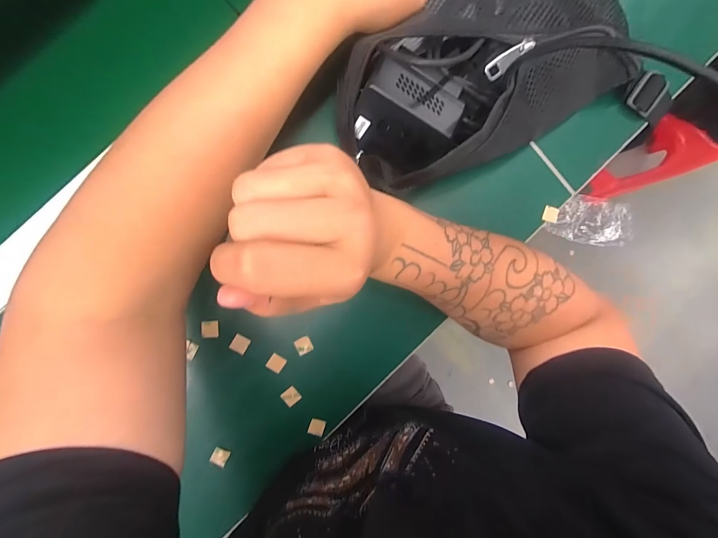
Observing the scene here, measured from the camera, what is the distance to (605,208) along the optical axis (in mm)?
1104

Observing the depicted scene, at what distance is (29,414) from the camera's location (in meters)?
0.162

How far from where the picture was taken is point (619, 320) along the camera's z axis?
0.289 metres

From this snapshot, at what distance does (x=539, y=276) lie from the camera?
0.273 meters

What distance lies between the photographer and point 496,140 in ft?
0.943

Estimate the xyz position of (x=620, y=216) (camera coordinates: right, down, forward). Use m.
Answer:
(0.868, -0.173, 1.113)

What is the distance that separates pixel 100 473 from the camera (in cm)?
17.4

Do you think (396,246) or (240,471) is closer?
(396,246)

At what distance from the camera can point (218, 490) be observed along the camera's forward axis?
32.7 centimetres

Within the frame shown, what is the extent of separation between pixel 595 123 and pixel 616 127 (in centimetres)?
2.4

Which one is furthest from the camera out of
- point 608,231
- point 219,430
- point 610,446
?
point 608,231

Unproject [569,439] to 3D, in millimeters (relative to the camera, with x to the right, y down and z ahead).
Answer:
(135, 109, 215)

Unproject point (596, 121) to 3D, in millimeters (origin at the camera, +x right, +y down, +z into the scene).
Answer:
(246, -153, 348)

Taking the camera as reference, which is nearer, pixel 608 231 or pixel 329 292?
pixel 329 292

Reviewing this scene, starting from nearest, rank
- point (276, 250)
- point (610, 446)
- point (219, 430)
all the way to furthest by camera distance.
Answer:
point (276, 250)
point (610, 446)
point (219, 430)

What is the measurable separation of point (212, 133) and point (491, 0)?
24.7 cm

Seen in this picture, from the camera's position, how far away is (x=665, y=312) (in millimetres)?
1363

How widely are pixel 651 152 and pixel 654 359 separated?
898 mm

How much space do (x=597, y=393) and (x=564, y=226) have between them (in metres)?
1.058

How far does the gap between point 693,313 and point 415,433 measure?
1.658 m

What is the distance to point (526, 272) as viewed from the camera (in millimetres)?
269

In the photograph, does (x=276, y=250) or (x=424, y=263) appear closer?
(x=276, y=250)

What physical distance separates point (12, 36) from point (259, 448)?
1.085 metres
